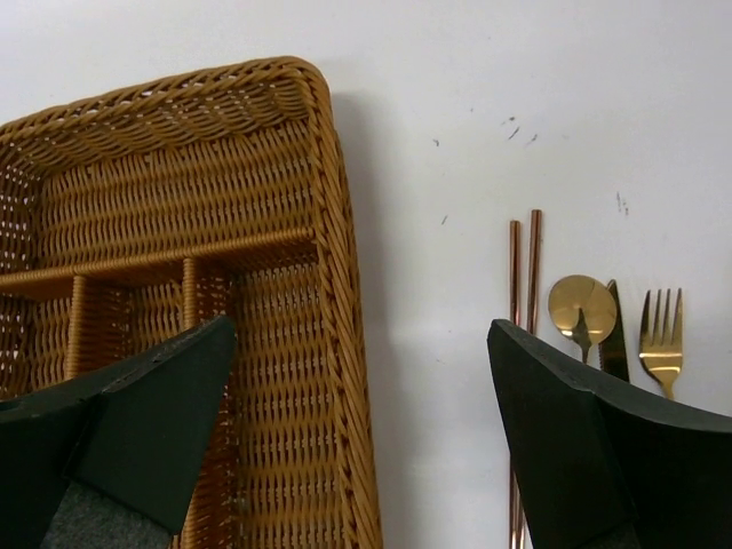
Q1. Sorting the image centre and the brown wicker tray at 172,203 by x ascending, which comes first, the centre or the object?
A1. The object

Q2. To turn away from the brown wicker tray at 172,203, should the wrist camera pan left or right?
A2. Right

